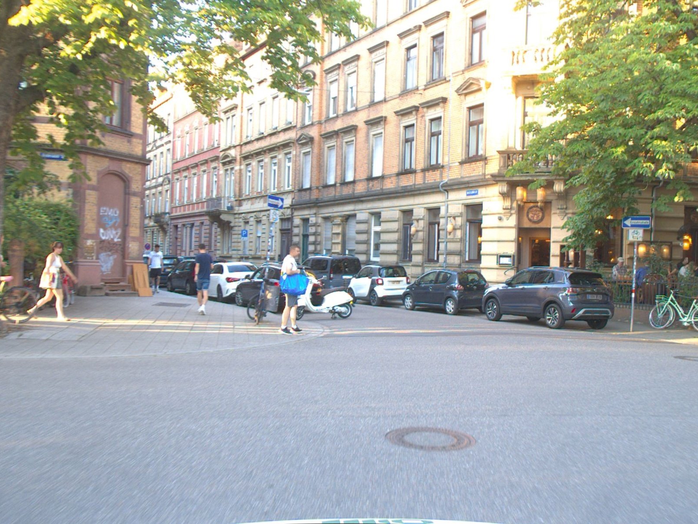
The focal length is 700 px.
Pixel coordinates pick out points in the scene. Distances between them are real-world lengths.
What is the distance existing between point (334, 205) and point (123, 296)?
16294 mm

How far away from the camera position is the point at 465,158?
28.0 metres

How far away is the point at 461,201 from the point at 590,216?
8684 mm

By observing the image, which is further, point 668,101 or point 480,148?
point 480,148

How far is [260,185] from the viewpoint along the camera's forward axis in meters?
47.5

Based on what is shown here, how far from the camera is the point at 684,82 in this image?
47.1 feet

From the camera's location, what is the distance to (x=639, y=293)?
69.3ft

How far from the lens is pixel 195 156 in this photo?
59.6 metres

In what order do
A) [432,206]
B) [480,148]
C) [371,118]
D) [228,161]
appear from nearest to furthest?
[480,148], [432,206], [371,118], [228,161]

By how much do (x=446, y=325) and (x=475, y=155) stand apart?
11854mm

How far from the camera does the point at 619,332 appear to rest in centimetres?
1840

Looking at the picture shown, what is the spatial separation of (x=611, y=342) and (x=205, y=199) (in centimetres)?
4643

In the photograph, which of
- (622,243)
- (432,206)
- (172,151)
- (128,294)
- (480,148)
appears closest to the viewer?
(128,294)

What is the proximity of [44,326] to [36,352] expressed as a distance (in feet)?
9.59

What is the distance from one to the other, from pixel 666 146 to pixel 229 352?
972cm

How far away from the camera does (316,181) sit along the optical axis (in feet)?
129

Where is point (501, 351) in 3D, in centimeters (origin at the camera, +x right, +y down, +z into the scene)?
(270, 151, 1254)

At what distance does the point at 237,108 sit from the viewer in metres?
50.6

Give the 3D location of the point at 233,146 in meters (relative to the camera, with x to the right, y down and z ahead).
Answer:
(-8.35, -7.93, 50.61)

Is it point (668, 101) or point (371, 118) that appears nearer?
point (668, 101)

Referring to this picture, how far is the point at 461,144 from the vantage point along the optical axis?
92.4 feet

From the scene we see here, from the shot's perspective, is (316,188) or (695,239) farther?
(316,188)

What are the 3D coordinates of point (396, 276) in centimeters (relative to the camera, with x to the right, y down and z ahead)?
(179, 52, 2688)
